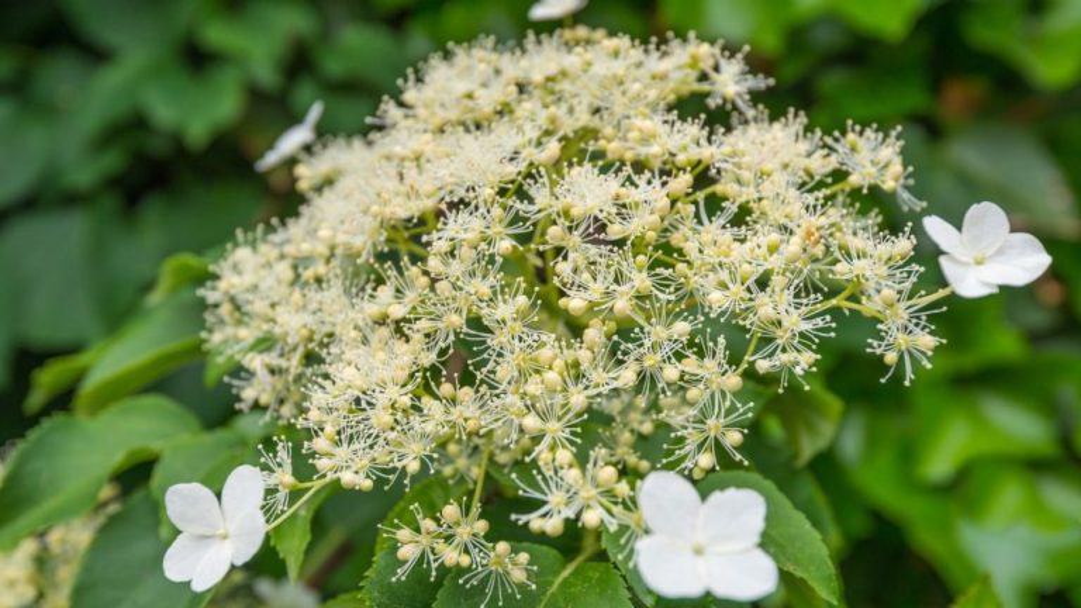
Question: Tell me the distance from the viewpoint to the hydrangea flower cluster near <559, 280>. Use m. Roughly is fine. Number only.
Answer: 0.33

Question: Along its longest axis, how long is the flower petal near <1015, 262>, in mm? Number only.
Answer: 15

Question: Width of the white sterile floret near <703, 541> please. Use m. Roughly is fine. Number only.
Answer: 0.03

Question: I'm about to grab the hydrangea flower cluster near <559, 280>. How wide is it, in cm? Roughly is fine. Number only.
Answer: 15

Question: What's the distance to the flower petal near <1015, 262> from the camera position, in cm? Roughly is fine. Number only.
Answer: 32

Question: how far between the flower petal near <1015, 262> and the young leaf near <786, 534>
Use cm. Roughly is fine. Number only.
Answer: 7

